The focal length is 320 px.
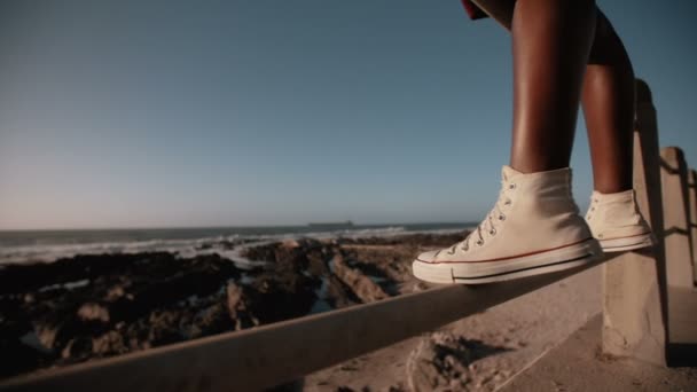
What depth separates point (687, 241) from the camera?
307 cm

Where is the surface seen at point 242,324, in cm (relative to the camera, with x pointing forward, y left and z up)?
(577, 191, -232)

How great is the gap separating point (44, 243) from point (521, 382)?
127 feet

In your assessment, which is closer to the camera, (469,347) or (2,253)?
(469,347)

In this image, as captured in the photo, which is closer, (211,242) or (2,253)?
(2,253)

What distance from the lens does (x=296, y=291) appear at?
7.78 m

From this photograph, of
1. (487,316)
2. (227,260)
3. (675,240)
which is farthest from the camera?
(227,260)

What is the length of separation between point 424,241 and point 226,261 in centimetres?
1284

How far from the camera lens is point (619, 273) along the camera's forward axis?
1.70 meters

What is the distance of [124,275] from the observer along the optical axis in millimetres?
10969

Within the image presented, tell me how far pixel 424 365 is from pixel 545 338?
6.78 feet

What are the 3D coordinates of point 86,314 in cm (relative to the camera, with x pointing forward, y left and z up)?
(626, 512, -232)

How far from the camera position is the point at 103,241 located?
1220 inches

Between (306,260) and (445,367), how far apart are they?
10.9m

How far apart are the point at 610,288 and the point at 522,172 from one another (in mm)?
1367

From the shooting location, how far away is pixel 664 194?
10.5 feet

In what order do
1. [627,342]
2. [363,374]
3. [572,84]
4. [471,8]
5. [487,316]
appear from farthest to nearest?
[487,316]
[363,374]
[627,342]
[471,8]
[572,84]

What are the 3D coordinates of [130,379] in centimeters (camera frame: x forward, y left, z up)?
(34, 23, -19)

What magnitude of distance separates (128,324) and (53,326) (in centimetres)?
146

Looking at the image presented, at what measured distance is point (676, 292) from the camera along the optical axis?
2.83 metres

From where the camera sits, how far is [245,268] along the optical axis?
13406mm

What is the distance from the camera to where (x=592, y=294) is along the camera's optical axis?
6.30 meters

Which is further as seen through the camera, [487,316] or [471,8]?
[487,316]
